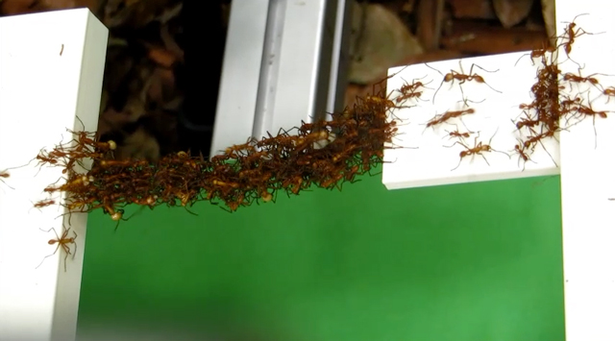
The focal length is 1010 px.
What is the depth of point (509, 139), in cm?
19.9
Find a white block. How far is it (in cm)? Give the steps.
Location: (480, 121)
Edge pixels: (384, 152), (532, 100)
Apparent size = √((532 − 384)² + (152 − 100)²) = 157 px
Physical size ≈ 3.2 cm
Distance from the camera = focal length × physical size ÷ apparent size = 1010 × 3.2 ÷ 157 = 20.6 cm
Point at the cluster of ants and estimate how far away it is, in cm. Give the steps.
Location: (226, 168)
Edge pixels: (7, 174), (390, 142)
Apparent size = √((390 − 7)² + (174 − 142)²) = 384 px
Physical size ≈ 8.5 cm
Distance from the camera = focal length × physical size ÷ apparent size = 1010 × 8.5 ÷ 384 = 22.4 cm
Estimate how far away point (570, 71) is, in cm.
19.6
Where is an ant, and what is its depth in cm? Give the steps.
Location: (462, 78)
Edge pixels: (427, 66), (499, 70)
Apparent size = √((499 − 427)² + (70 − 66)²) = 72 px
Physical size ≈ 1.5 cm
Distance from the camera = focal length × physical size ÷ apparent size = 1010 × 1.5 ÷ 72 = 21.0 cm
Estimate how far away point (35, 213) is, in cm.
21.9
